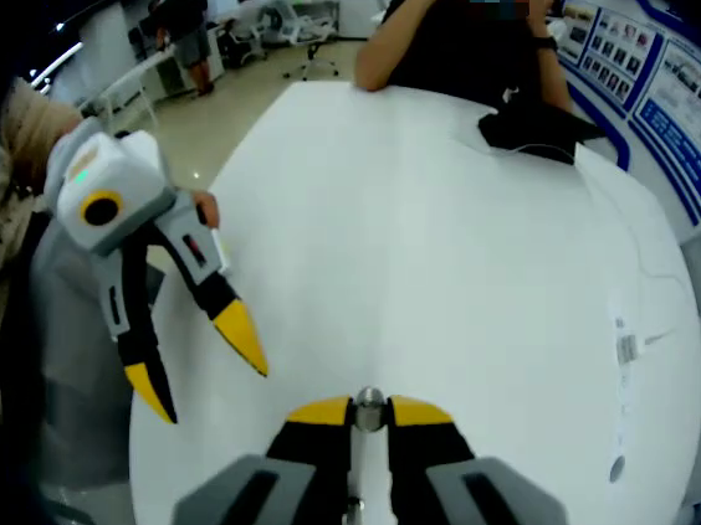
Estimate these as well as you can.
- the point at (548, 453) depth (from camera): 147 mm
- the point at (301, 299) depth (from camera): 234 mm
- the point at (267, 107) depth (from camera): 1842 mm
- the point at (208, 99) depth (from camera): 2100 mm
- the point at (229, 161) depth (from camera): 335 mm
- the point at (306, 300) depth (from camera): 234 mm
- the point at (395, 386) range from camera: 195 mm
